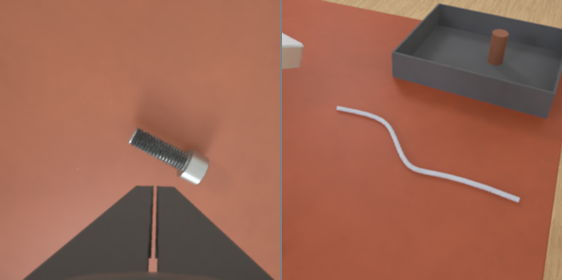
Which of the surface at (89, 97) and the surface at (269, 28) is at the greater distance from the camera?
the surface at (89, 97)
Which of the surface at (215, 226) and the bolt @ (184, 162) is at the greater distance from the camera?
the bolt @ (184, 162)
Which of the surface at (141, 1) and the surface at (262, 175) is at the greater distance from the camera?
the surface at (262, 175)
Which of the surface at (78, 201) and the surface at (247, 18) is at the greater distance from the camera?
the surface at (78, 201)
Let me check the distance from the surface at (247, 18) to the bolt @ (184, 162). (Unit: centimetres)
11.0cm
What's the as-the-crow-flies distance from the surface at (78, 201) to the surface at (269, 28)? (Unit: centimetres)
20.8cm
